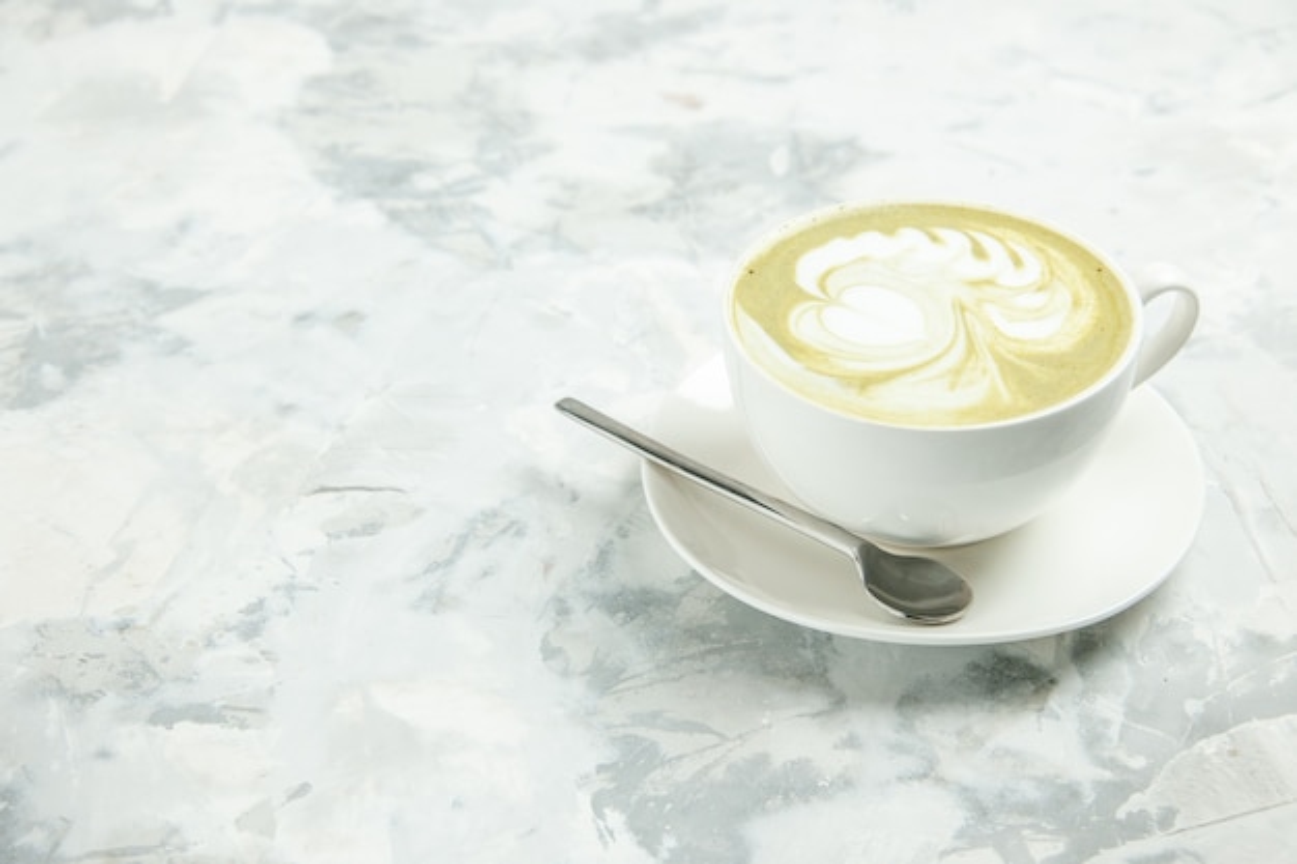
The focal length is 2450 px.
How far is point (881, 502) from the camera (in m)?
0.654
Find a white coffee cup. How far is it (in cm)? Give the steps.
Pixel: (941, 452)
Opposite edges: (763, 452), (1182, 344)
Size in the image = √((1182 - 763)² + (452 - 344)²) = 433 px
True size ≈ 11.4 cm
Distance = focal length × true size / size in the image = 2450 × 11.4 / 433 = 64.5 cm
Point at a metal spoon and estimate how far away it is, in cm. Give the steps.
Pixel: (871, 564)
Opposite edges: (556, 402), (966, 610)
Size in the image = √((966 - 556)² + (610 - 402)²) = 460 px
True size ≈ 12.4 cm
Distance = focal length × true size / size in the image = 2450 × 12.4 / 460 = 66.0 cm
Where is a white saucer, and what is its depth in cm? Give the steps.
Pixel: (999, 570)
Opposite edges: (655, 516), (1190, 541)
Size in the image = √((1190 - 655)² + (541 - 516)²) = 536 px
True size ≈ 14.8 cm
Distance = focal length × true size / size in the image = 2450 × 14.8 / 536 = 67.6 cm
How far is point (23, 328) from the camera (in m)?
0.821
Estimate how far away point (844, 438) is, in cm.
64.0
